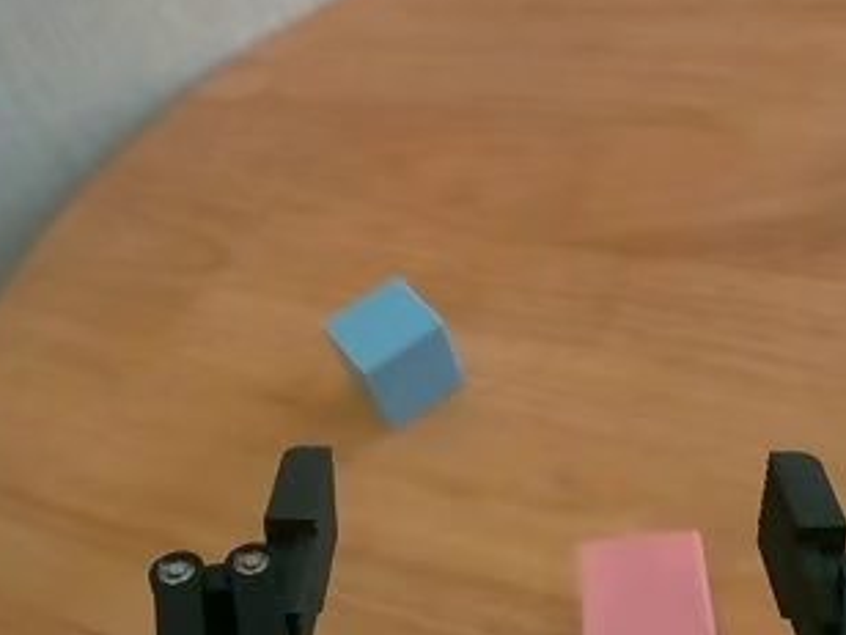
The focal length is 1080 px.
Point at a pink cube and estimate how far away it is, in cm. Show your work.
Location: (655, 603)
Edges: (579, 621), (714, 612)
Size in pixels = √((714 − 579)² + (621 − 612)²) = 135 px
True size ≈ 3.1 cm
Distance = focal length × true size / size in pixels = 1080 × 3.1 / 135 = 24.8 cm
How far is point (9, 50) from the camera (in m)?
0.513
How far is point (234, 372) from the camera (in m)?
0.393
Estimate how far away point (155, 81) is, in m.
0.563
